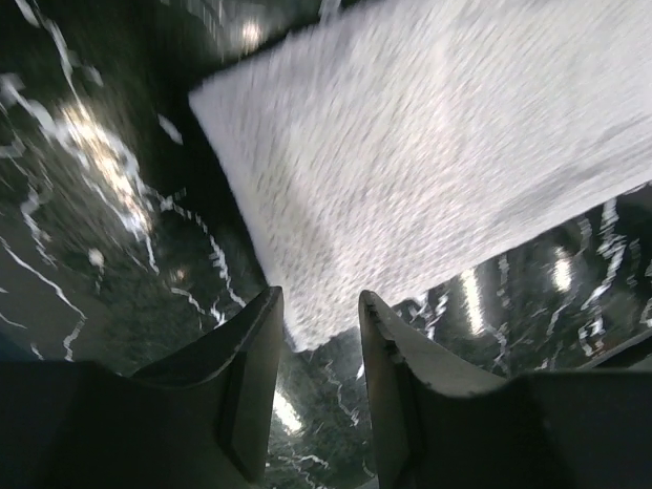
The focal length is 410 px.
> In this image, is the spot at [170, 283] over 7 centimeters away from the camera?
Yes
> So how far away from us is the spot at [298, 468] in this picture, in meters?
Somewhere near 0.272 meters.
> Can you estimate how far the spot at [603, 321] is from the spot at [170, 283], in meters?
Looks like 0.310 meters.
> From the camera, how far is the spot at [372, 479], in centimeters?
Close to 31.0 centimeters.
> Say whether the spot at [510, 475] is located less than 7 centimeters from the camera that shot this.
Yes
